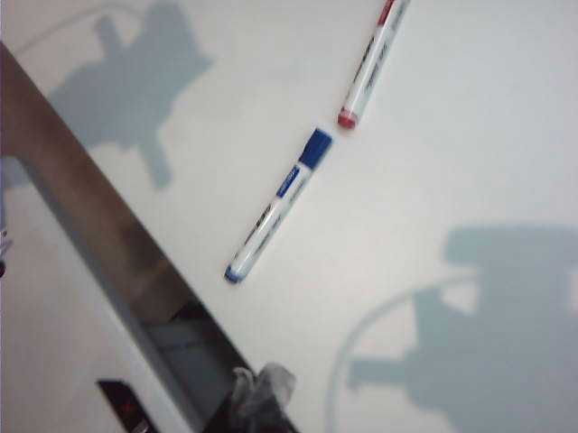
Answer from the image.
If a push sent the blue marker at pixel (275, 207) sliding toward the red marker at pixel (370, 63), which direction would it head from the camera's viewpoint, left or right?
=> Right
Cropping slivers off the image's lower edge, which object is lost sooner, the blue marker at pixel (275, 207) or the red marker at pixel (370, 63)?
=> The blue marker
